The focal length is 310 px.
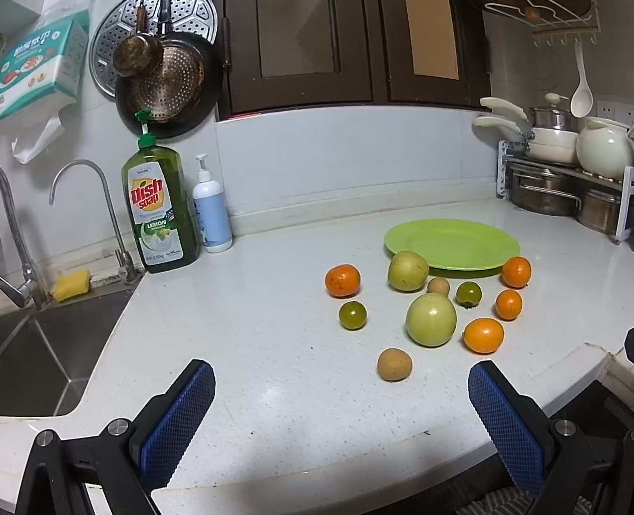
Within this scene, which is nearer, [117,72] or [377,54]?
[117,72]

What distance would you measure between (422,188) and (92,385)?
747mm

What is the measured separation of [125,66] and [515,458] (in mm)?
660

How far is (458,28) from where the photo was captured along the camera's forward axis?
644 mm

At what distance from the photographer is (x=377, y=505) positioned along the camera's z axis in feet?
0.498

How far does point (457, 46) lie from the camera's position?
2.203 feet

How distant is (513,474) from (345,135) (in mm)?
665

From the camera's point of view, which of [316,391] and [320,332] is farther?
[320,332]

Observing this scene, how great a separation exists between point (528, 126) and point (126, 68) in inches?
35.73

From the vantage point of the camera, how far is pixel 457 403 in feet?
0.653

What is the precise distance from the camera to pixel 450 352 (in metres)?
0.255

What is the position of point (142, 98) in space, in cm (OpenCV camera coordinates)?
(-33.8, -30.7, 46.4)

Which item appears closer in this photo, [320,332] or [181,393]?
[181,393]

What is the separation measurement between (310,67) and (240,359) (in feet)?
2.154

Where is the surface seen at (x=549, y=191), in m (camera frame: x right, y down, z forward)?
(0.527, -0.162, 0.548)

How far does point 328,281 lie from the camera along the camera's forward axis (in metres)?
0.362

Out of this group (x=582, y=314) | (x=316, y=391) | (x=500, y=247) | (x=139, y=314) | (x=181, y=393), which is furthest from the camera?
(x=500, y=247)

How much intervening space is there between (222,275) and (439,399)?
1.218ft

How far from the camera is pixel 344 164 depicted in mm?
659

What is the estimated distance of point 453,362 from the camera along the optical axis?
242mm

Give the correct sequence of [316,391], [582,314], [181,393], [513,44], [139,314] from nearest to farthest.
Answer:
1. [181,393]
2. [316,391]
3. [582,314]
4. [139,314]
5. [513,44]

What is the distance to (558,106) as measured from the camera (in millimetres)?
538

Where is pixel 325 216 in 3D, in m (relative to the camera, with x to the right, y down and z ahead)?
(0.018, -0.089, 0.675)
